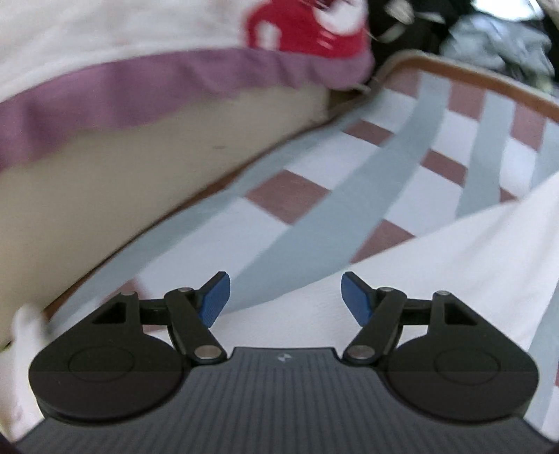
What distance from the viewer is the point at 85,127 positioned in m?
0.137

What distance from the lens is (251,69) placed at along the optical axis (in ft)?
0.739

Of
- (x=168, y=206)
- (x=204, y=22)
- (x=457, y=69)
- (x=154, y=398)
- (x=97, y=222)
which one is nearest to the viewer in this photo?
(x=154, y=398)

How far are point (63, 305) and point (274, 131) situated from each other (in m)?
0.318

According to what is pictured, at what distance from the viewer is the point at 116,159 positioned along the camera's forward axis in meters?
0.182

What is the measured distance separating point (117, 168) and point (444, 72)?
50.6cm

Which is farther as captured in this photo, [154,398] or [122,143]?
[122,143]

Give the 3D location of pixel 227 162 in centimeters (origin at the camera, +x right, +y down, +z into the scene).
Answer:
(-6.2, -7.3, 28.3)

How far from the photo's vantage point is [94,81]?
12.6 cm

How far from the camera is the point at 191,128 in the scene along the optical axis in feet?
0.722

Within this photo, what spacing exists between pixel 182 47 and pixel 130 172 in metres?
0.115

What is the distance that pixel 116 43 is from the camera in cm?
12.0

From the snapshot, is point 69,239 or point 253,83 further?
point 253,83

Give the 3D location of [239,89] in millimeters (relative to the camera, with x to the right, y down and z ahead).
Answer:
(-41, -132, 224)

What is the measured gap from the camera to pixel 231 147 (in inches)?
10.80

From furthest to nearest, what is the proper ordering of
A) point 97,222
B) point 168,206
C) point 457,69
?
point 457,69 > point 168,206 > point 97,222

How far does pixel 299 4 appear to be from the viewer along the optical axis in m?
0.210

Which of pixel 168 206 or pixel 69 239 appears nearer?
pixel 69 239

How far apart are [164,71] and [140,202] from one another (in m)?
0.124

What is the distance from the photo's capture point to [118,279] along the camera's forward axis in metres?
0.227

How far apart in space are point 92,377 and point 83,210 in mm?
192

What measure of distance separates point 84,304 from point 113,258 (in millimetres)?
63

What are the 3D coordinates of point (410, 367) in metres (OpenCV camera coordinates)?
(0.032, 0.035, 0.053)
